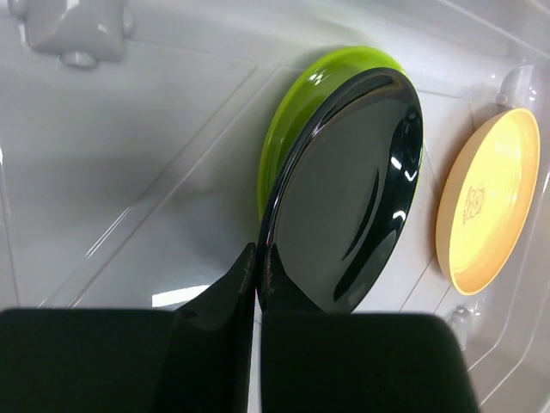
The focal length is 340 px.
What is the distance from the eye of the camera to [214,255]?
186 mm

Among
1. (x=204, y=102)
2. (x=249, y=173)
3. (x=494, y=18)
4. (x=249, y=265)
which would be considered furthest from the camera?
(x=494, y=18)

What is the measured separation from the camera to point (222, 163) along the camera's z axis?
0.174m

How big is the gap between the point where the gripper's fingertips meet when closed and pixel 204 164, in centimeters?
5.2

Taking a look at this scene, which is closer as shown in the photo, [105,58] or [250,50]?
[105,58]

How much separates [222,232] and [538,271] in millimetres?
438

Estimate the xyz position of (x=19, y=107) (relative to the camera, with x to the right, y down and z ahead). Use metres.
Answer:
(-0.091, -0.036, 0.119)

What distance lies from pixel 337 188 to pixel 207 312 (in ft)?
0.399

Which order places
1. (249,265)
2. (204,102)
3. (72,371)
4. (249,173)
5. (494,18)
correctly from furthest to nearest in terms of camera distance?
(494,18), (249,173), (204,102), (249,265), (72,371)

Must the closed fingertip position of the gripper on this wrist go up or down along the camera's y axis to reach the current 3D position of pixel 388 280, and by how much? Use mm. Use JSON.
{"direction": "down", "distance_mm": 47}

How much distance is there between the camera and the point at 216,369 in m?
0.055

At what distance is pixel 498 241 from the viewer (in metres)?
0.414

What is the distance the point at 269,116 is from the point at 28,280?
0.135 m

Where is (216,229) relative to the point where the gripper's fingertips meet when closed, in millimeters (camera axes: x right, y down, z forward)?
(-25, -6, 33)

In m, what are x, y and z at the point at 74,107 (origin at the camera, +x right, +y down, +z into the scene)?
(-0.078, -0.039, 0.129)

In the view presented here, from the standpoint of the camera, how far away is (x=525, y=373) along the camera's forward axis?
0.407 meters

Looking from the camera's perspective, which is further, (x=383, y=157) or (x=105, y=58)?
(x=383, y=157)

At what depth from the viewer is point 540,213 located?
414 millimetres

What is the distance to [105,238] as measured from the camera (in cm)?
14.8

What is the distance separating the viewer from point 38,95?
0.399 feet

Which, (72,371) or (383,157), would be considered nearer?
(72,371)

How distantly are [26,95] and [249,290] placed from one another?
0.107 metres

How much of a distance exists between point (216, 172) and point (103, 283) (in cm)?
7.4

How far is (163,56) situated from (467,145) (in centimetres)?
27.8

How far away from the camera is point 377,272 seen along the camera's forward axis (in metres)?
0.229

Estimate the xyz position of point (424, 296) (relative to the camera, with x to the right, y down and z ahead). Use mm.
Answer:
(160, 93, 360)

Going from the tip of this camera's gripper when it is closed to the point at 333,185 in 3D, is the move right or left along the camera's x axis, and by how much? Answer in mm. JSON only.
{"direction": "right", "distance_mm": 36}
